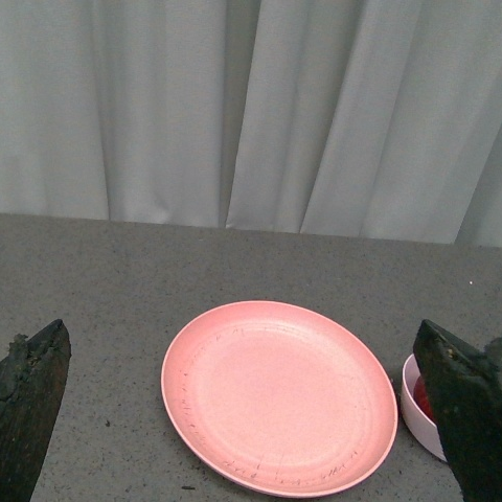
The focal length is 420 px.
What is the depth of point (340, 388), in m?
0.429
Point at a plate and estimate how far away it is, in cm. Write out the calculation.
Position in the image: (278, 397)
Edge pixels: (165, 361), (393, 437)
Span in pixels = sqrt((393 - 165)^2 + (437 - 361)^2) = 240 px
True span: about 22.0 cm
Distance from the camera = focal length * true span / span in pixels = 420 * 22.0 / 240 = 38.5 cm
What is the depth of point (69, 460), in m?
0.357
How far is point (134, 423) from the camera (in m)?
0.391
